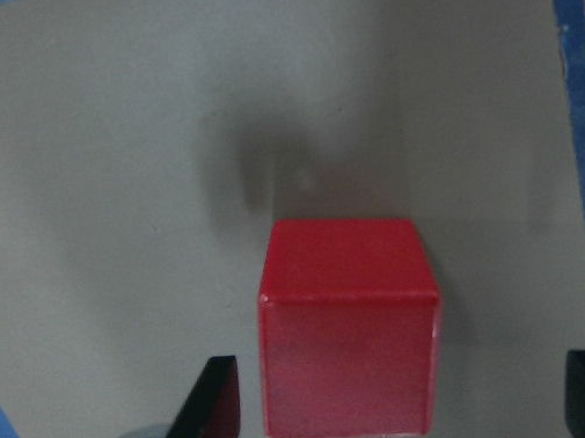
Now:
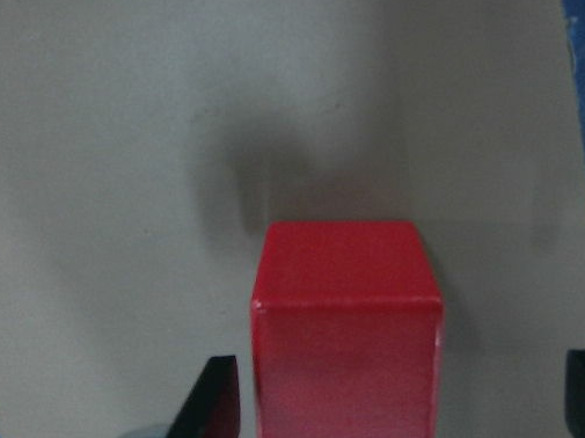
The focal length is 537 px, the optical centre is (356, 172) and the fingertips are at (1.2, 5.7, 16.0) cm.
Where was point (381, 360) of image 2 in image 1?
[381, 351]
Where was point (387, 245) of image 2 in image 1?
[387, 242]
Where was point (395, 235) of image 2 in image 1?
[394, 232]
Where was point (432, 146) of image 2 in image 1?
[430, 147]
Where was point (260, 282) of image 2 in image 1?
[266, 277]
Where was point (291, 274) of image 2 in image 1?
[296, 269]
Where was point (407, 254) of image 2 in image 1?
[405, 251]
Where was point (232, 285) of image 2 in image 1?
[238, 280]
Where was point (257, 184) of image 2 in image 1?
[263, 184]
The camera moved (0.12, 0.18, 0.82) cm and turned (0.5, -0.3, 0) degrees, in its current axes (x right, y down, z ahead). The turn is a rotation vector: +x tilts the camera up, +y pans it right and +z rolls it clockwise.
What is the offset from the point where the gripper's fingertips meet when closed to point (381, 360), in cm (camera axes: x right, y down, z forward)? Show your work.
Same point in image 1: (381, 351)
Lens distortion: small
Without the rotation = (381, 351) rotated by (-0.5, 0.3, 0) degrees = (384, 356)
Shift in y = 356 - 360 = -4 px, too small to triangulate
Depth ≈ 13.7 cm
Right of the camera = (x - centre x) * depth / focal length = (381 - 356) * 13.7 / 537 = 0.6 cm
Down from the camera = (y - centre y) * depth / focal length = (360 - 172) * 13.7 / 537 = 4.8 cm
Offset = (right, down, depth) - fingertips = (0.6, 4.8, 13.7) - (1.2, 5.7, 16.0) = (-0.6, -0.9, -2.3) cm
Is that point where the fingertips would close? maybe
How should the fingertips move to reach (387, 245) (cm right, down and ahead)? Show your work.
Same point in image 1: (387, 242)
Lens distortion: small
Without the rotation = (387, 242) rotated by (-0.5, 0.3, 0) degrees = (390, 247)
Shift in x = 390 - 387 = 3 px, too small to triangulate
Depth ≈ 16.4 cm
Right of the camera = (x - centre x) * depth / focal length = (387 - 356) * 16.4 / 537 = 0.9 cm
Down from the camera = (y - centre y) * depth / focal length = (245 - 172) * 16.4 / 537 = 2.2 cm
Offset = (right, down, depth) - fingertips = (0.9, 2.2, 16.4) - (1.2, 5.7, 16.0) = (-0.3, -3.5, 0.4) cm
Is that point where the fingertips would close? no
